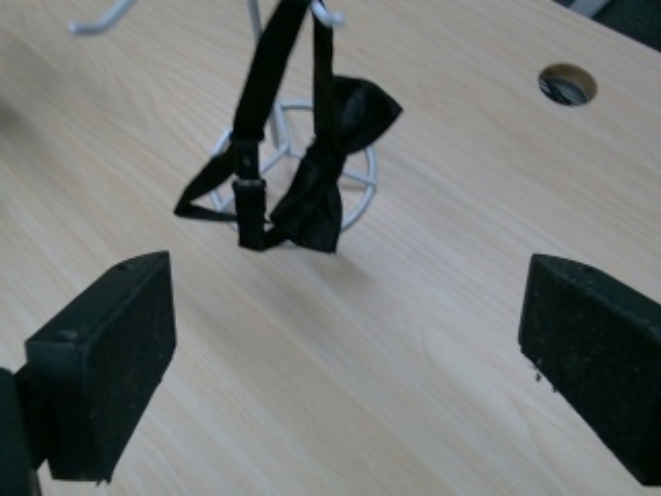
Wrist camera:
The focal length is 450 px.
- point (x=573, y=228) camera range: 347 mm
- point (x=511, y=213) depth: 352 mm
- greater camera distance (point (x=191, y=145), point (x=405, y=308)): Point (x=191, y=145)
- closer: point (x=207, y=437) or point (x=593, y=242): Point (x=207, y=437)
- point (x=376, y=342) depth estimate: 312 mm
